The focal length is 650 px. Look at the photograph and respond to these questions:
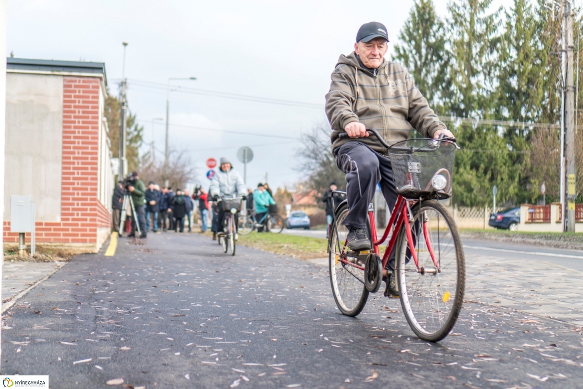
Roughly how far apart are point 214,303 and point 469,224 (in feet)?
115

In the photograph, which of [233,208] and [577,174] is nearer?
[233,208]

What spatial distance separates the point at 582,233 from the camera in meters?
19.9

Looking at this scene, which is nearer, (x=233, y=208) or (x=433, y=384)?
(x=433, y=384)

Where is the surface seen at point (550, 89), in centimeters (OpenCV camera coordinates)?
(957, -389, 2403)

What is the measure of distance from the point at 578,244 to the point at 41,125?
1403cm

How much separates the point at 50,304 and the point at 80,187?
5.45m

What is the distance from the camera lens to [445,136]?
13.3 feet

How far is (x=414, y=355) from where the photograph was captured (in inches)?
139

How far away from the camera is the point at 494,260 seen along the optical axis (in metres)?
10.7

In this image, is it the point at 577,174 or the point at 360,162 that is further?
the point at 577,174

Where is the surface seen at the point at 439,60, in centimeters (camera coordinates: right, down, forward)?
(911, -828, 4003)

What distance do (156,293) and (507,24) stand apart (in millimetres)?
29962

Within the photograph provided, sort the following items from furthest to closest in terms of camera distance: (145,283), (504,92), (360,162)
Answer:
(504,92) > (145,283) > (360,162)

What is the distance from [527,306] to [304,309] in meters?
2.03

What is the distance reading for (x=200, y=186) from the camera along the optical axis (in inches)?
1048

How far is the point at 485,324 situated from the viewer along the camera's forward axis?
4605 mm

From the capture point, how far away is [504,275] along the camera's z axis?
8359 mm

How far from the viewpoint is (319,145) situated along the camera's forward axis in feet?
181

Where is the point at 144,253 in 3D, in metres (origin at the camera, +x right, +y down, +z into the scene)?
(-2.52, 1.00, 11.10)

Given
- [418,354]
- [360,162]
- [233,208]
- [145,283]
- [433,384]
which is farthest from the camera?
[233,208]

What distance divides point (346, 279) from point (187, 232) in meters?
19.3

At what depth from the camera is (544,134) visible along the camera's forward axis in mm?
28078
